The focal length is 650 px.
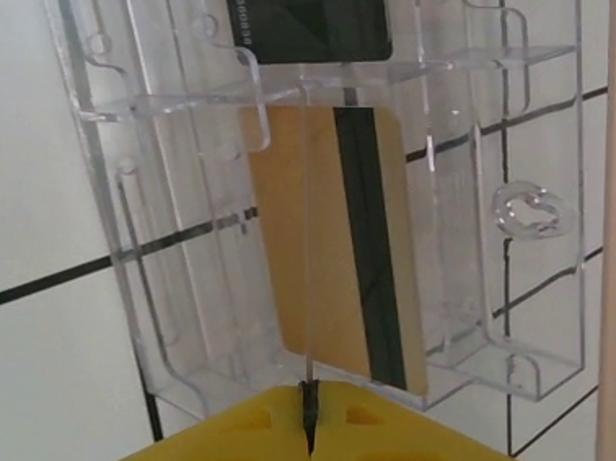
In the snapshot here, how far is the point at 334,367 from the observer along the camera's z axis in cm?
20.8

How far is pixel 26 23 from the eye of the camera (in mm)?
170

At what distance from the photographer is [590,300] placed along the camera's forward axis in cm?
40.5

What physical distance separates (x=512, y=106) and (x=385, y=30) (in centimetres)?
18.3

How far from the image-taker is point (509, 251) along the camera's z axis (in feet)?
1.11

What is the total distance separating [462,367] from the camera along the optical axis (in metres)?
0.33

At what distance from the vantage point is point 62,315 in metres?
0.20

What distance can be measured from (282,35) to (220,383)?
130mm

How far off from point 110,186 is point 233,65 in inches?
2.07

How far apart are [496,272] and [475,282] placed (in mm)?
17

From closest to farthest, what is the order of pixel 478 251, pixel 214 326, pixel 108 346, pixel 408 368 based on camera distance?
1. pixel 408 368
2. pixel 108 346
3. pixel 214 326
4. pixel 478 251

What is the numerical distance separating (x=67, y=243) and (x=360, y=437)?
14.1 cm

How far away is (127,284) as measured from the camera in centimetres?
20.6

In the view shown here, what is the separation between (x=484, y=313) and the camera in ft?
1.10

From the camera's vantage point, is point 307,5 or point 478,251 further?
point 478,251

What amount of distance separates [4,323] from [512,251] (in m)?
0.25

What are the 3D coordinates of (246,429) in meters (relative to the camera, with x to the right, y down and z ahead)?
(-0.007, 0.024, 0.079)

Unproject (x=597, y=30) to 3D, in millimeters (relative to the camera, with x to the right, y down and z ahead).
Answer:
(158, -109, 346)

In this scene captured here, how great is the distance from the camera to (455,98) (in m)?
0.28

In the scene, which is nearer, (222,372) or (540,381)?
(222,372)

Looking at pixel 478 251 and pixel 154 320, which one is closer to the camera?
pixel 154 320

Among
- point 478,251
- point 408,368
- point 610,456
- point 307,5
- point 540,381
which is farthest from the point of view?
point 610,456

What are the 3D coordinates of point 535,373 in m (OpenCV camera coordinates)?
(0.132, 0.083, 0.381)
